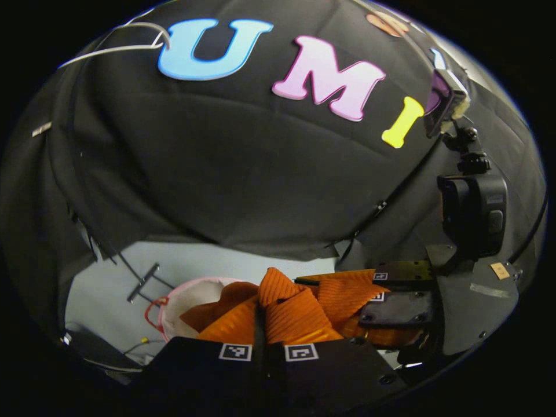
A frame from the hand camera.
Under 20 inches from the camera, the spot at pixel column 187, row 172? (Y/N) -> N
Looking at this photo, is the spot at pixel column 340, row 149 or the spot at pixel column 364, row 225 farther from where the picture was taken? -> the spot at pixel column 364, row 225
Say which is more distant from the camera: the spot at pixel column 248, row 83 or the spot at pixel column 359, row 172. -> the spot at pixel column 359, row 172
